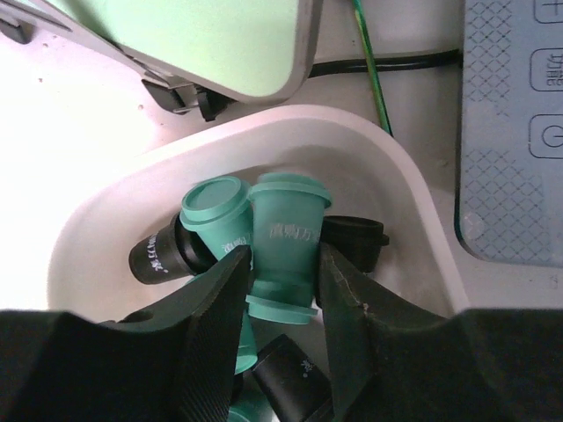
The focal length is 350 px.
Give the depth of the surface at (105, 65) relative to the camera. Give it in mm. ~219 mm.
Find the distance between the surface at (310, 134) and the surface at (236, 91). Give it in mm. ~38 mm.
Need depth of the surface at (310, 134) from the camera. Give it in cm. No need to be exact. ~14 cm.
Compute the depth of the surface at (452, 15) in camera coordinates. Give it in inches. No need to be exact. ~7 in.
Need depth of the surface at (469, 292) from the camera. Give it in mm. ~170 mm.
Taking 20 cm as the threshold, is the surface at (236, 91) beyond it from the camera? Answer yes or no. No.
